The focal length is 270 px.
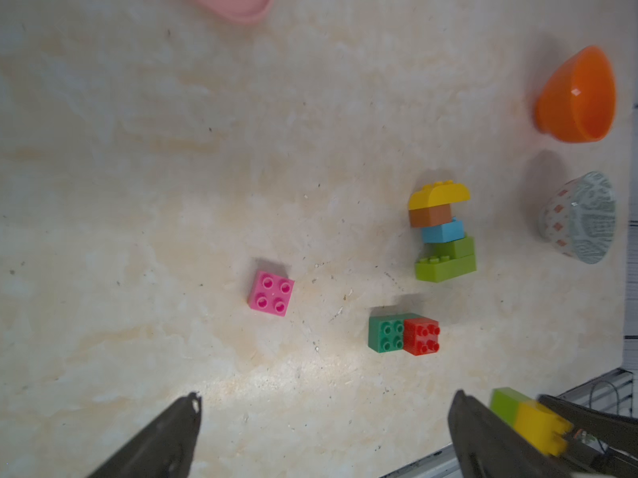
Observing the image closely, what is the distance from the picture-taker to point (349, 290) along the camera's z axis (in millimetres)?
280

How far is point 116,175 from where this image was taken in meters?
0.202

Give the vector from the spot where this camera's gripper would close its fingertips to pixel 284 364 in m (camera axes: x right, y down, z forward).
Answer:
(-0.033, 0.059, 0.161)

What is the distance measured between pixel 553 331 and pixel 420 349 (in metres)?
0.321

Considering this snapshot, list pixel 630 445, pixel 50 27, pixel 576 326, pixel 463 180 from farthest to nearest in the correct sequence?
pixel 576 326 > pixel 463 180 > pixel 50 27 > pixel 630 445

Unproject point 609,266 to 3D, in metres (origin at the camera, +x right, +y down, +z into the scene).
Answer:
(0.535, 0.047, 0.492)

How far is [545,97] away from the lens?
1.188 feet

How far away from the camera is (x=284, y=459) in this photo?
0.252 meters

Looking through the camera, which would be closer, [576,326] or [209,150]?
[209,150]

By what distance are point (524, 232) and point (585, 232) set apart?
0.322 ft

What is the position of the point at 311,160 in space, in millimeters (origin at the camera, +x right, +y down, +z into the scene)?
(-7, -70, 263)

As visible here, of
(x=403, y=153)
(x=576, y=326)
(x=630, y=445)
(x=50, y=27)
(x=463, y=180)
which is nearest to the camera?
(x=630, y=445)

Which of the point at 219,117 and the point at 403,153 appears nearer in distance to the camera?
the point at 219,117

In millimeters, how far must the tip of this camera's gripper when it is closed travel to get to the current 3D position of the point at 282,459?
220

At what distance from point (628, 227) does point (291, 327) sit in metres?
0.697

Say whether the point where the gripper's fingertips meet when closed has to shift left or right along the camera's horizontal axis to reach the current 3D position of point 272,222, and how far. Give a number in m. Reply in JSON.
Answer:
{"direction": "left", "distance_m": 0.042}

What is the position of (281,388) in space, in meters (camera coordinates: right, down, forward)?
(-0.036, 0.136, 0.252)

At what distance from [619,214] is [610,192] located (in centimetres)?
20.0

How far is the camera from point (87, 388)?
193 millimetres

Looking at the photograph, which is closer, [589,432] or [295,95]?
[589,432]

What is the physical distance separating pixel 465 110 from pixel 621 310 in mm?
524

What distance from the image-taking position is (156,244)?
0.695 ft

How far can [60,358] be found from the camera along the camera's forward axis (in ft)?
0.616

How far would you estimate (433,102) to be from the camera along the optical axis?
12.68 inches

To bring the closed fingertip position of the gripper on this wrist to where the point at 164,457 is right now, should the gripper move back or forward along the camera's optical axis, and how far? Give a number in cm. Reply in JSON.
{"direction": "back", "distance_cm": 2.3}

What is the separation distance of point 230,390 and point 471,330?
30.6 cm

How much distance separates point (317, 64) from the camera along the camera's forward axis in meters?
0.265
